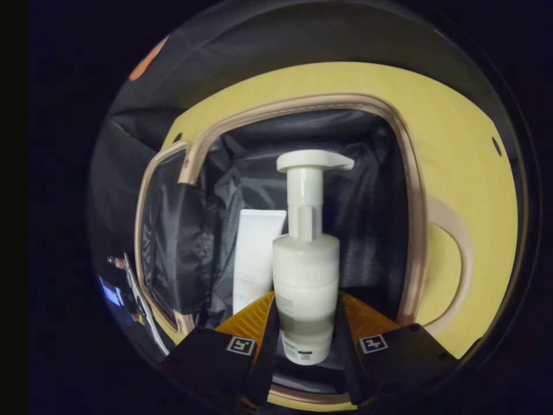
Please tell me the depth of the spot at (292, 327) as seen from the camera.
Somewhere near 0.096 meters.
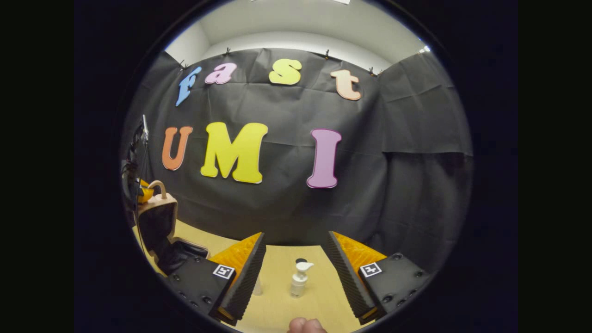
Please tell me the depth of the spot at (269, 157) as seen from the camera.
Somewhere near 0.723 meters.
